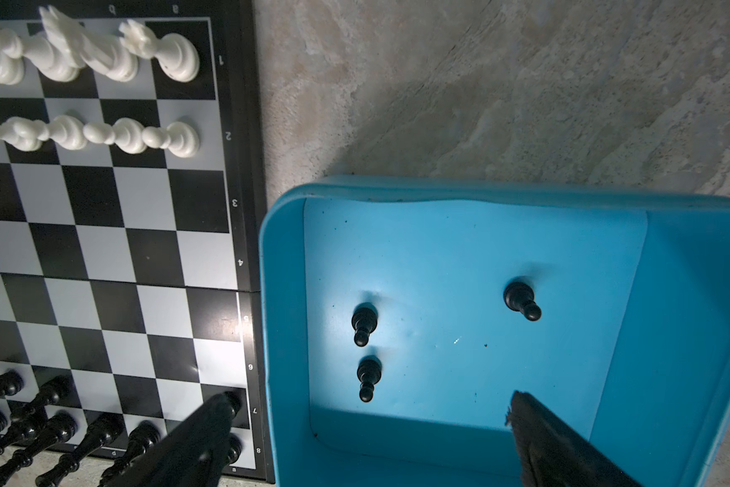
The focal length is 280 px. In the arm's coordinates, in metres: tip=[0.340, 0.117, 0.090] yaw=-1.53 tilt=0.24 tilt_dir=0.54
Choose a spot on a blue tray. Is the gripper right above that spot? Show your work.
Blue tray: at (673, 305)
Spot straight below the gripper: (380, 300)
Gap right in the image ≈ 0.138 m
Gap up in the image ≈ 0.014 m
Image right, in the arm's axes = (cos(yaw), sin(yaw)) = (cos(-1.53), sin(-1.53)) = (0.041, -0.999)
Image up, in the arm's axes = (-sin(yaw), cos(yaw)) = (0.999, 0.041)
Move = gap right × image right + gap up × image up = 0.138 × (0.041, -0.999) + 0.014 × (0.999, 0.041) = (0.020, -0.137) m
New position = tip + move = (0.340, 0.117) + (0.020, -0.137) = (0.360, -0.020) m
Length of the move = √(0.020² + (-0.137)²) = 0.138 m
Lined up (within 0.02 m)? 0.138 ≥ 0.02, so no
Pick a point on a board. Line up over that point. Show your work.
Board: at (98, 243)
Spot straight below the gripper: (380, 300)
Gap right in the image ≈ -0.166 m
Gap up in the image ≈ 0.034 m
Image right, in the arm's axes = (cos(yaw), sin(yaw)) = (cos(-1.53), sin(-1.53)) = (0.041, -0.999)
Image up, in the arm's axes = (-sin(yaw), cos(yaw)) = (0.999, 0.041)
Move = gap right × image right + gap up × image up = -0.166 × (0.041, -0.999) + 0.034 × (0.999, 0.041) = (0.027, 0.167) m
New position = tip + move = (0.340, 0.117) + (0.027, 0.167) = (0.367, 0.284) m
Length of the move = √(0.027² + 0.167²) = 0.169 m
Lined up before moving (within 0.02 m)? 0.169 ≥ 0.02, so no
